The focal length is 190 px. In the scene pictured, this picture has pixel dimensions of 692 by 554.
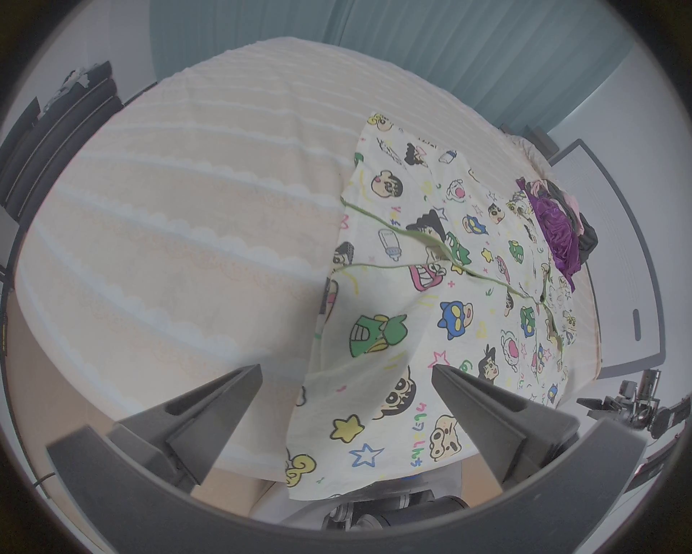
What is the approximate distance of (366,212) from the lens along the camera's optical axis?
0.606 ft

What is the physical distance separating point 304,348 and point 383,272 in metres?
0.091

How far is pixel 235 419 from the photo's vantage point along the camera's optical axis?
60mm

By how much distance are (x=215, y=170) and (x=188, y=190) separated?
36 mm

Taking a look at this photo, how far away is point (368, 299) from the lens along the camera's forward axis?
150 millimetres

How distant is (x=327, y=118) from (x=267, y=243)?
23.7 centimetres

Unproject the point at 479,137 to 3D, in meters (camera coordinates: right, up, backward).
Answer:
(0.466, 0.482, -0.463)

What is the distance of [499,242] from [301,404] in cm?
34.6

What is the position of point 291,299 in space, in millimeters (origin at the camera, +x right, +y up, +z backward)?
(-41, -17, -139)

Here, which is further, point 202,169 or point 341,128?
point 341,128

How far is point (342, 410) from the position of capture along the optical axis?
0.110 m

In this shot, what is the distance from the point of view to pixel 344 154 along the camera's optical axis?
0.692ft

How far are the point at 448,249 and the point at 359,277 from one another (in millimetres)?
108

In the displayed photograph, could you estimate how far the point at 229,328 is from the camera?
4.66 inches

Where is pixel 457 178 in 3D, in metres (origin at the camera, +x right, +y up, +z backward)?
(0.190, 0.166, -0.264)

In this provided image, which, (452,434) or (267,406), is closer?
(267,406)

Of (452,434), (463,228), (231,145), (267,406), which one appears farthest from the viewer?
(463,228)

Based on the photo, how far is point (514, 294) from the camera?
22.1 cm

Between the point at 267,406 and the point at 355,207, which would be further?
the point at 355,207

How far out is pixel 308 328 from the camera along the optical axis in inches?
5.34

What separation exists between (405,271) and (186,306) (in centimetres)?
18.5

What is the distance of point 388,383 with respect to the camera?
0.401 feet

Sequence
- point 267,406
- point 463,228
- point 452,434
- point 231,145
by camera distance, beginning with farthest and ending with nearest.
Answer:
point 463,228, point 231,145, point 452,434, point 267,406
